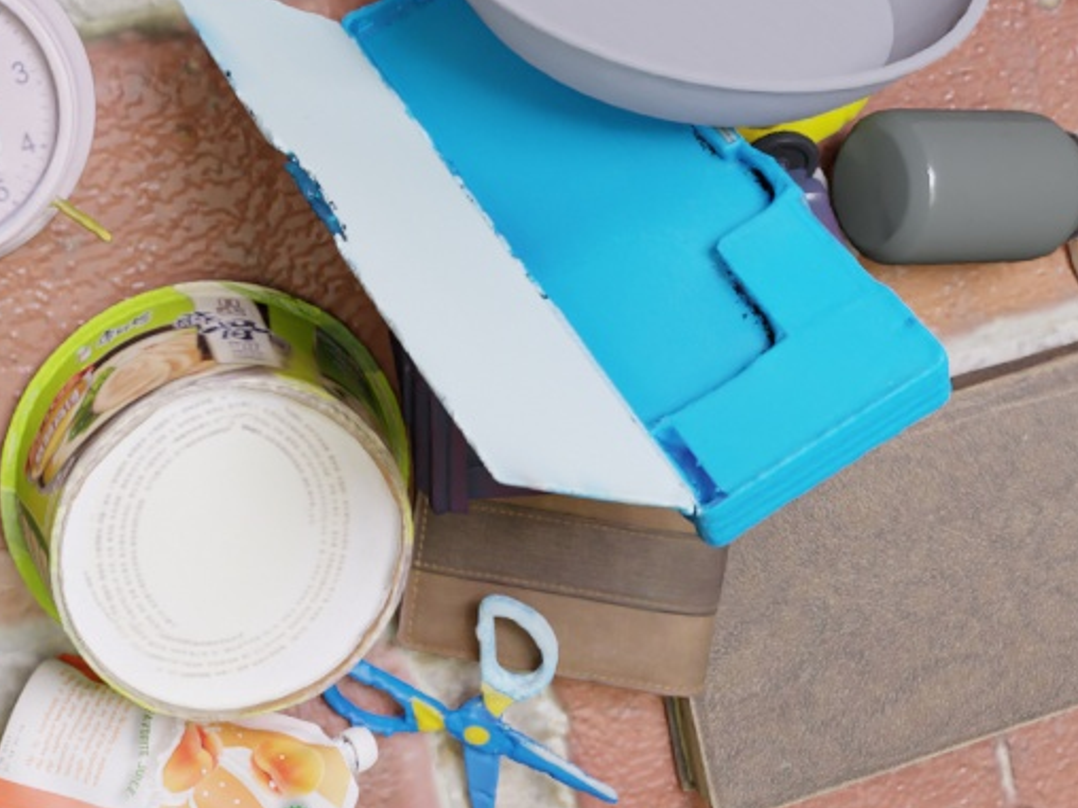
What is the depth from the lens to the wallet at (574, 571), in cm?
72.8
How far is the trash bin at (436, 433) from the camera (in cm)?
68.4
